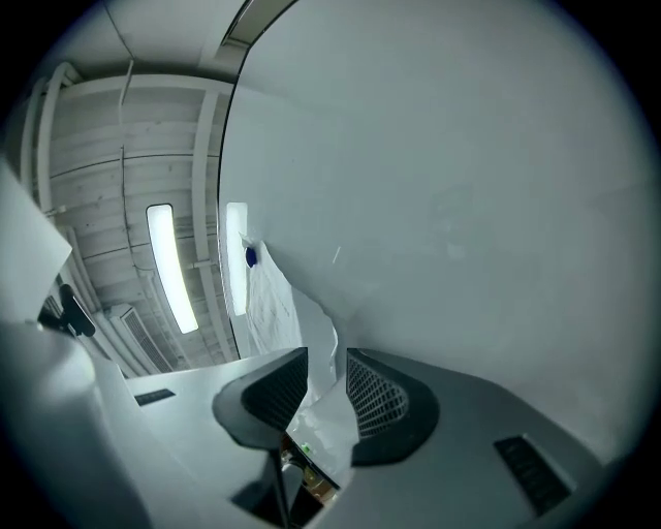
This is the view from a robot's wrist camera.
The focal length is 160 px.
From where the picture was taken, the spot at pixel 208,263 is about 118.5 cm away.
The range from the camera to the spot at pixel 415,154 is 5.4 cm.
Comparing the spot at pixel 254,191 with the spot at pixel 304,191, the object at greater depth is the spot at pixel 254,191.
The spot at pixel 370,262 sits 8.2 cm from the camera.
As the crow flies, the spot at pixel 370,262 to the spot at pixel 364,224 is 2.1 cm.
